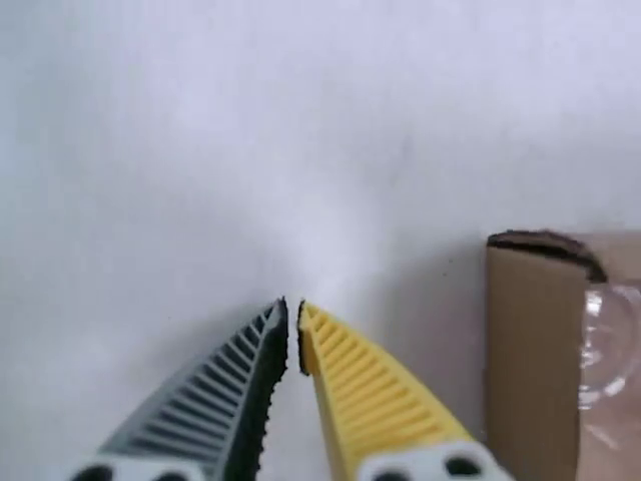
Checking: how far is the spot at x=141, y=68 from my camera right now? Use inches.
6.1 inches
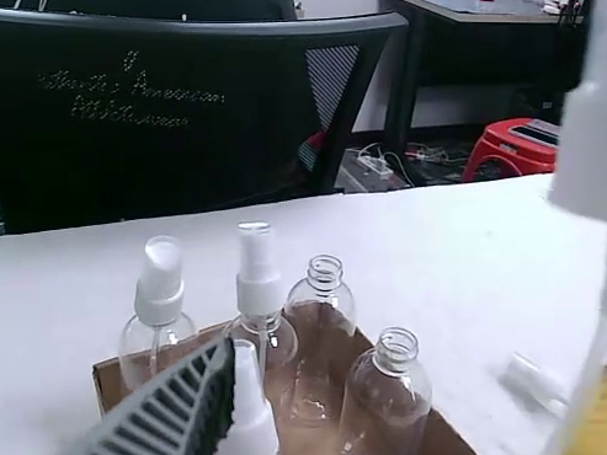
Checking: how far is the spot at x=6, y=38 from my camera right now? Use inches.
20.7 inches
